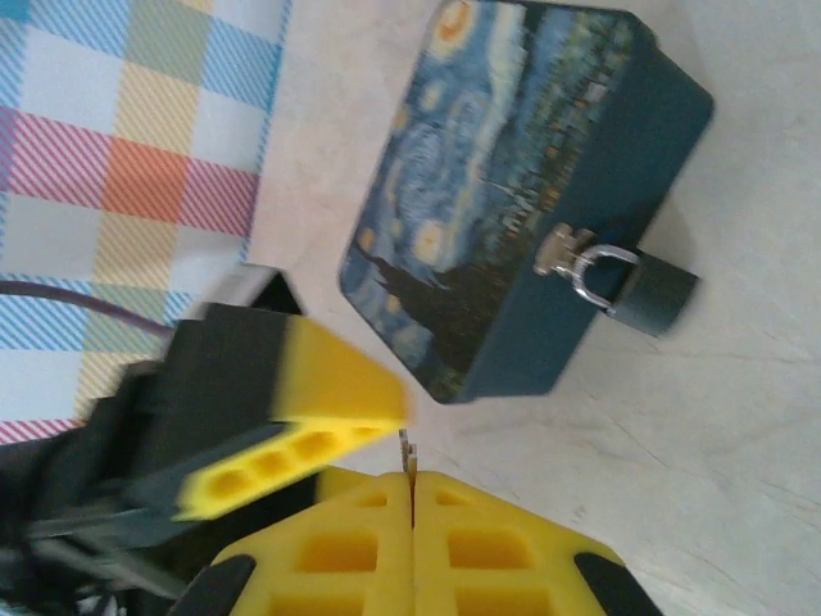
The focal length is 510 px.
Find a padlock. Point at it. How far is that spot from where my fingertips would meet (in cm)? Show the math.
Where the fingertips would meet: at (412, 499), depth ~ 9.3 cm
Padlock: at (657, 289), depth ~ 21.4 cm
Forward = object depth - fingertip depth = 21.4 - 9.3 = 12.1 cm
Right of the fingertips ~ 10.6 cm
Down from the fingertips ~ -4.4 cm
Straight-line distance = sqrt(forward**2 + right**2 + down**2) = sqrt(12.1**2 + 10.6**2 + (-4.4)**2) = 16.7 cm
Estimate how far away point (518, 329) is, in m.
0.223
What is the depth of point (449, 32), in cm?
25.1
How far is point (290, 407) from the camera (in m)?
0.121
